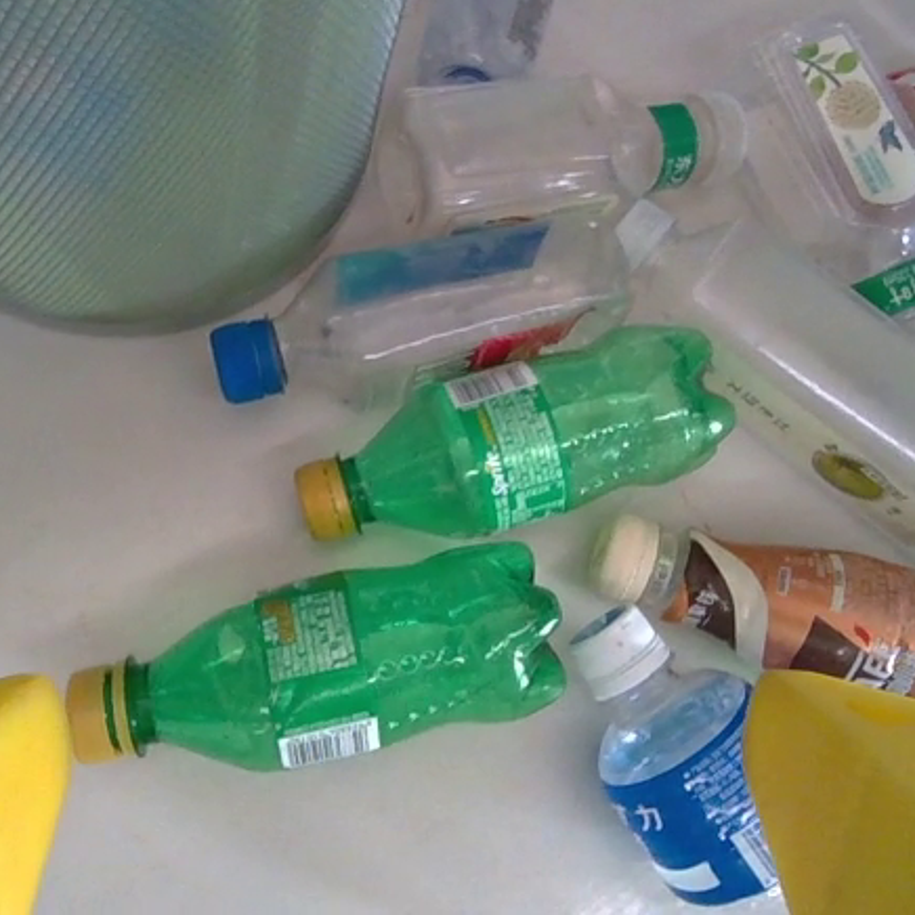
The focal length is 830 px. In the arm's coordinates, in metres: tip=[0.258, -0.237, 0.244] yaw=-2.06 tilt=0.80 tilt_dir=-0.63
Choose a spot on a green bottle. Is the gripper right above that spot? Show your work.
Green bottle: pixel (349, 664)
Spot straight below the gripper: (328, 708)
Error right in the picture ≈ 0.007 m
Error up in the picture ≈ 0.013 m
Picture right, in the arm's axes = (cos(yaw), sin(yaw)) = (cos(-2.06), sin(-2.06)) = (-0.470, -0.883)
Picture up, in the arm's axes = (-sin(yaw), cos(yaw)) = (0.883, -0.470)
Move = error right · picture right + error up · picture up = 0.007 · (-0.470, -0.883) + 0.013 · (0.883, -0.470) = (0.008, -0.012) m
New position = tip + move = (0.258, -0.237) + (0.008, -0.012) = (0.266, -0.249) m
Length of the move = √(0.008² + (-0.012)²) = 0.014 m
Lined up (within 0.02 m)? 0.014 < 0.02, so yes
